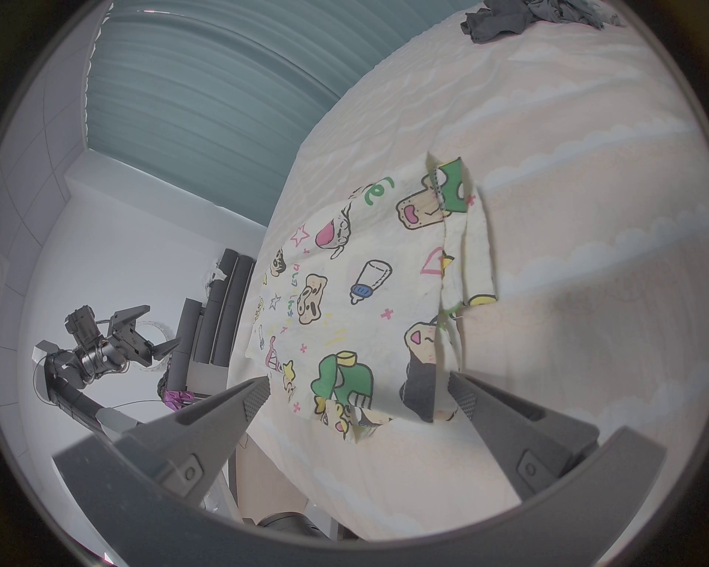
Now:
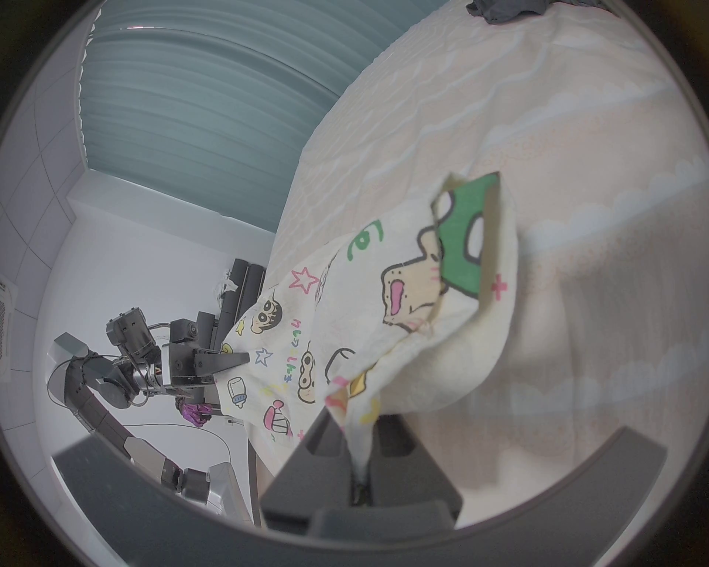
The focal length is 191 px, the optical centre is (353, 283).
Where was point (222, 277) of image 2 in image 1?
[211, 266]
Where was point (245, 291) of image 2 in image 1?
[233, 280]
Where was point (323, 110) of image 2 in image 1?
[323, 110]
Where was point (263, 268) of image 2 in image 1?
[252, 259]
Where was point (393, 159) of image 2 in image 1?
[375, 152]
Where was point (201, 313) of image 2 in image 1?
[188, 300]
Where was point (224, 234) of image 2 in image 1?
[216, 224]
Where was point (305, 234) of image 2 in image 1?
[299, 216]
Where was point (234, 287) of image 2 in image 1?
[223, 276]
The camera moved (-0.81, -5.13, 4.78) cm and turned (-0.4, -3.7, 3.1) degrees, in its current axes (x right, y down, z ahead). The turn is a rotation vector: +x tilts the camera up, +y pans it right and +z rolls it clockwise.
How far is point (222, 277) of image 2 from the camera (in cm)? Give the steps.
Match in image 1: (211, 266)
Lens distortion: too large to triangulate
Depth ≈ 180.1 cm
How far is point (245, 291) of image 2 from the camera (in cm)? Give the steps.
Match in image 1: (233, 280)
Lens distortion: too large to triangulate
Depth ≈ 183.4 cm
